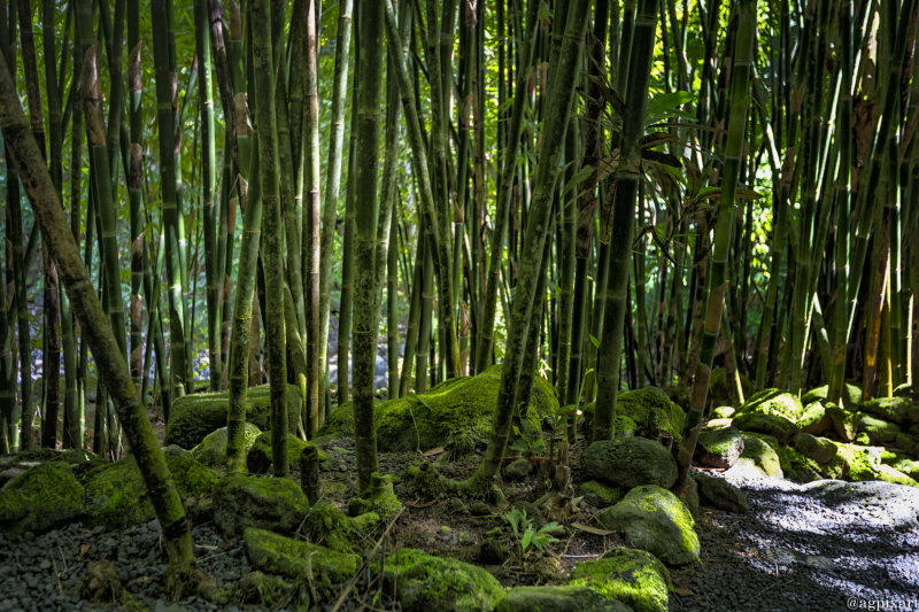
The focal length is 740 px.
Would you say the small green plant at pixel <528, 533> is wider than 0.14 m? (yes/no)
Yes
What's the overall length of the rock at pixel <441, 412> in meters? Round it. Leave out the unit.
1.4
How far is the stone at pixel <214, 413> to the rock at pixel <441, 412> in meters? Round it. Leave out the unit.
1.3
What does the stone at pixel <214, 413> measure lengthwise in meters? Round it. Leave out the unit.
0.8
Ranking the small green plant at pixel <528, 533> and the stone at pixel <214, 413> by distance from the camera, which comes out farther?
stone
